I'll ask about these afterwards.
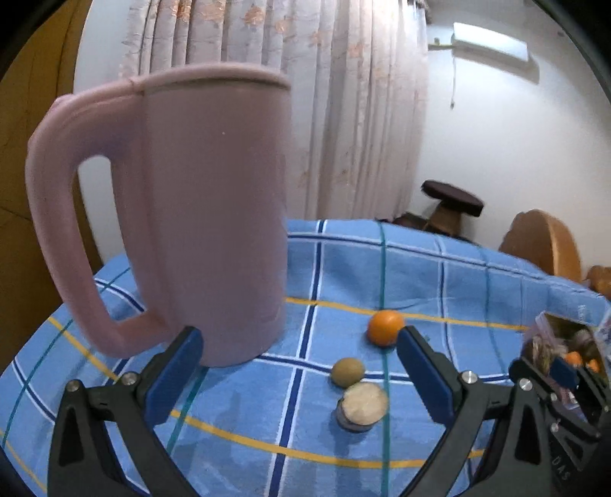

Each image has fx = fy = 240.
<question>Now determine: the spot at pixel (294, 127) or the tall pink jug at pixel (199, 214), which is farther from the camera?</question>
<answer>The spot at pixel (294, 127) is the more distant one.</answer>
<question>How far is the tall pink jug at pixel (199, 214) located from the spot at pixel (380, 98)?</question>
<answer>About 164.0 cm.</answer>
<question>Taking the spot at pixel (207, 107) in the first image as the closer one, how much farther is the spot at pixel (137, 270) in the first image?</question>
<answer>That's about 4.1 cm.</answer>
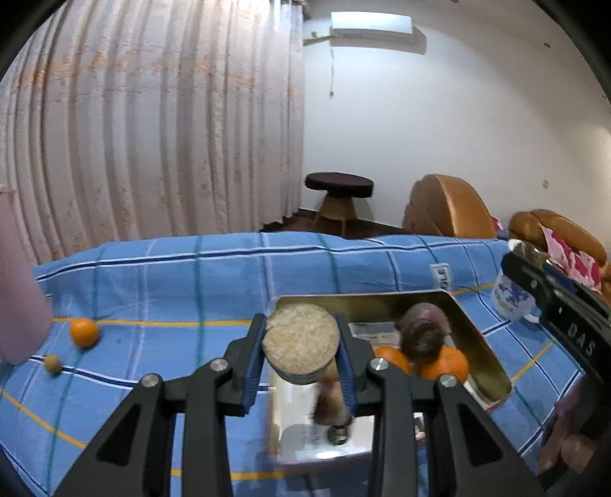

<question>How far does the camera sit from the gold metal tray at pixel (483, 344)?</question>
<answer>About 16.1 cm from the camera.</answer>
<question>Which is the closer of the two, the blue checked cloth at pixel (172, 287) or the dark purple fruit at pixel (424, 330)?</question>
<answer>The nearer one is the dark purple fruit.</answer>
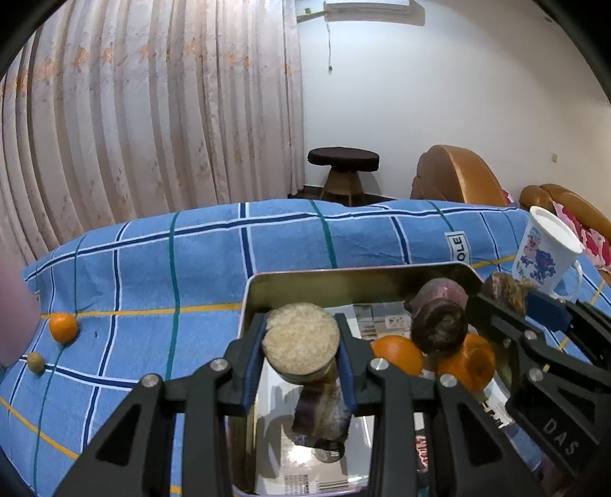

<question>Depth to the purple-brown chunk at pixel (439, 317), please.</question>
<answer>Approximately 12.3 cm.</answer>
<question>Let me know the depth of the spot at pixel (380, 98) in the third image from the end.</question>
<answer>That's 121.0 cm.</answer>
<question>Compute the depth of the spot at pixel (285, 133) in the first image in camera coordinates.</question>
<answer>About 12.8 cm from the camera.</answer>
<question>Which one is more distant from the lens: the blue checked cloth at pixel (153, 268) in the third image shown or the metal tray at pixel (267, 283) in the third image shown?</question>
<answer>The blue checked cloth sits farther back.</answer>
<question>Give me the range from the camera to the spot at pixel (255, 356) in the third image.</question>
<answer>8.5 cm or so.</answer>
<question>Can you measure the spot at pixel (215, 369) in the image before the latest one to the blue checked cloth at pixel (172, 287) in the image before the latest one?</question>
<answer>20.2 cm</answer>
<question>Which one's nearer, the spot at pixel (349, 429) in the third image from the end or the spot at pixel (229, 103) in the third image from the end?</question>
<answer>Closer: the spot at pixel (229, 103) in the third image from the end</answer>
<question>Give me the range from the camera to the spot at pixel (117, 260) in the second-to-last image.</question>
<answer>23.6 cm from the camera.</answer>
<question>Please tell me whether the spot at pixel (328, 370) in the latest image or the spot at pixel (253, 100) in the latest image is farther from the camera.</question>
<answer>That's the spot at pixel (253, 100) in the latest image.</answer>
